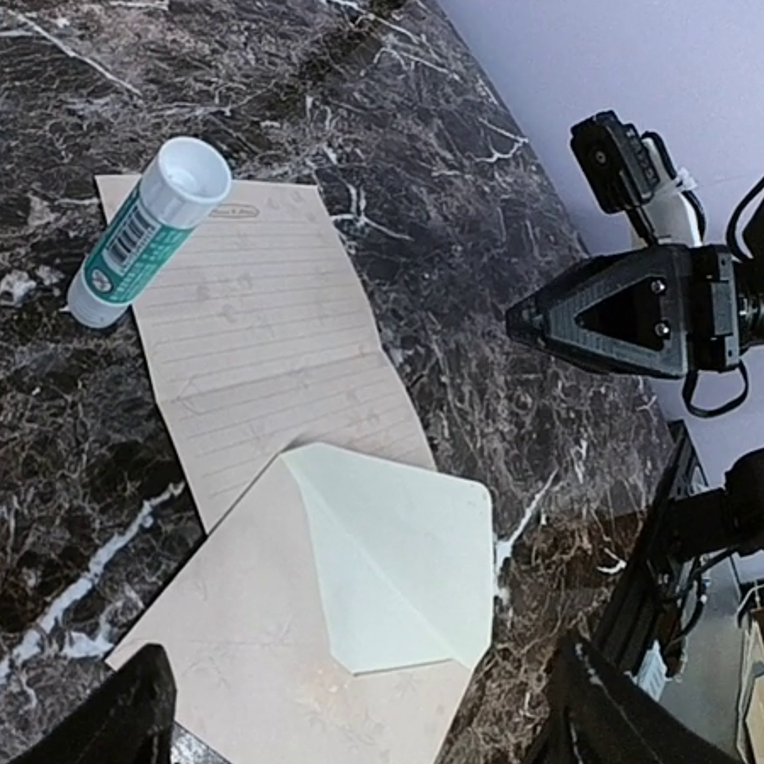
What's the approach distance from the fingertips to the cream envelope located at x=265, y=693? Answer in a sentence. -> The cream envelope located at x=265, y=693 is 2.6 in ahead.
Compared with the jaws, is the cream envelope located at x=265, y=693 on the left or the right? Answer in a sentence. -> It's left for the cream envelope located at x=265, y=693.
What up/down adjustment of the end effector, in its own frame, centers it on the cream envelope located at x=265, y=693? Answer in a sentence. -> The gripper should go 4.3 in down.
